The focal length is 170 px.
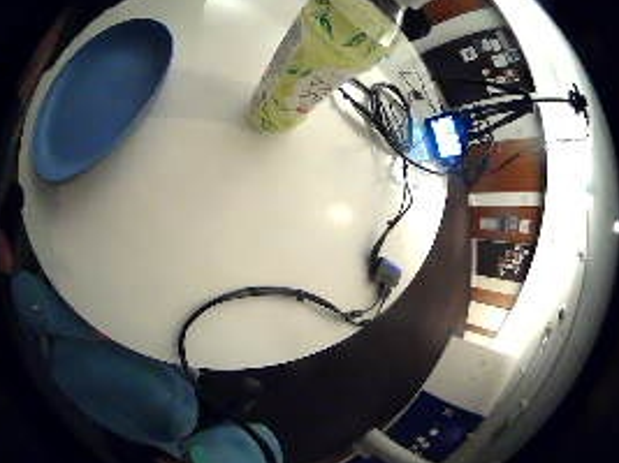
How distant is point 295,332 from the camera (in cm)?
23.6

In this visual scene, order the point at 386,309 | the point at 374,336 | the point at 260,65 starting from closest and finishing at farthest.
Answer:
the point at 260,65 → the point at 386,309 → the point at 374,336

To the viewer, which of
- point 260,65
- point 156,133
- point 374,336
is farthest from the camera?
point 374,336

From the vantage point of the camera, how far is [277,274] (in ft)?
0.702

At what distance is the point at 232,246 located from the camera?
0.183 meters

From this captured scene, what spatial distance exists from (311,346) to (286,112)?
317 millimetres

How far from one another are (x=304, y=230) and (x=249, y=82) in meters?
0.210

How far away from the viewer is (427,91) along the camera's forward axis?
43.1 cm

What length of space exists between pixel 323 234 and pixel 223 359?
0.218 metres

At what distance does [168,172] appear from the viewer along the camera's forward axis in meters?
0.138

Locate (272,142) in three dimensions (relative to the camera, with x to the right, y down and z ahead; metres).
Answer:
(-0.045, -0.109, 0.195)

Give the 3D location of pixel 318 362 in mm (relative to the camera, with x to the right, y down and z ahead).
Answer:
(28, 362, 416)

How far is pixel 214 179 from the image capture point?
0.165 m

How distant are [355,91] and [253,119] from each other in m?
0.219

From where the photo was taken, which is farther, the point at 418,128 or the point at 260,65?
the point at 418,128

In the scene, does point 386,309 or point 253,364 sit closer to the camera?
point 253,364

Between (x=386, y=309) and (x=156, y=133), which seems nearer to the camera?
(x=156, y=133)

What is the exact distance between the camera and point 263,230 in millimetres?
200

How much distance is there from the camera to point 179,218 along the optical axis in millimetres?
150

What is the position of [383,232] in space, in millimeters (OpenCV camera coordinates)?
(129, 3, 292)

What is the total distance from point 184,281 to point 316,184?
201mm

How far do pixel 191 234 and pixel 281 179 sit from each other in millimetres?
122

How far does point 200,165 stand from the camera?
155mm
